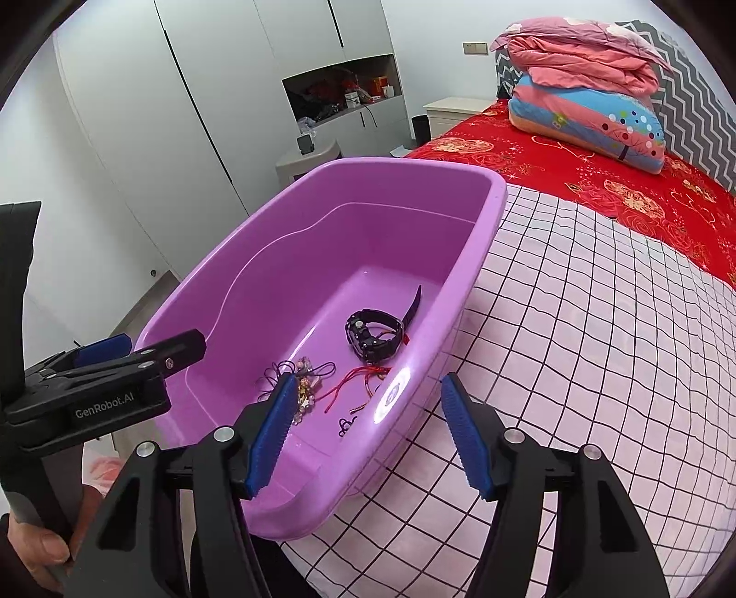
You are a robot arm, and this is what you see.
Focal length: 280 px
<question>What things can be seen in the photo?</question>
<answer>Purple tub, black watch, jewellery and cords, gripper, hand, bed, checked cover, red floral cloth, folded bedding, white cabinets.</answer>
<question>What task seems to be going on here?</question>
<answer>The gripper seems to be lifting or tilting a purple tub with small items in it.</answer>
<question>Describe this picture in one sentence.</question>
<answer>A hand-held gripper with blue finger pads holds the rim of a purple plastic tub containing a black watch and some small jewellery, above a bed with a checked cover in a bedroom.</answer>
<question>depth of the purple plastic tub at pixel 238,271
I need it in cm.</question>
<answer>~30 cm</answer>
